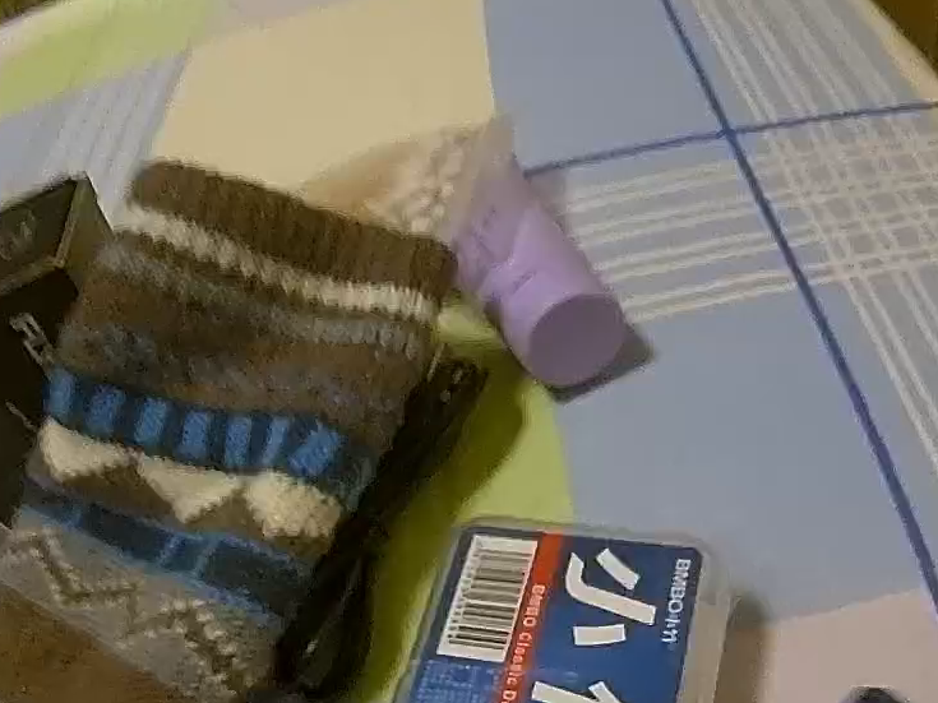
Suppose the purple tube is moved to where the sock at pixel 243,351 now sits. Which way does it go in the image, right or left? left
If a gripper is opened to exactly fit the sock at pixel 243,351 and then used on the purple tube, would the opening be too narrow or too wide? too wide
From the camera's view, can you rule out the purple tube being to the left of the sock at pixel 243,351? yes
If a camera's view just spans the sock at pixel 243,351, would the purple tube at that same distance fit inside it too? yes
